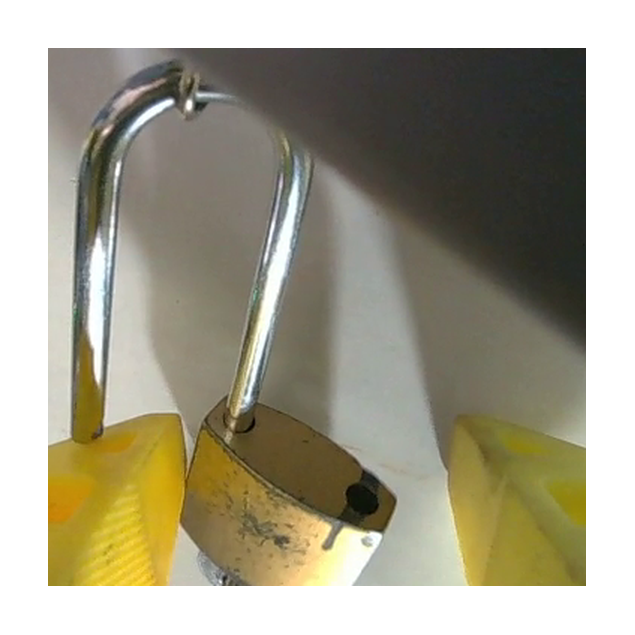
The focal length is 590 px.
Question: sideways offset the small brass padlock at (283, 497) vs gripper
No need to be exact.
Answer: 5 millimetres left.

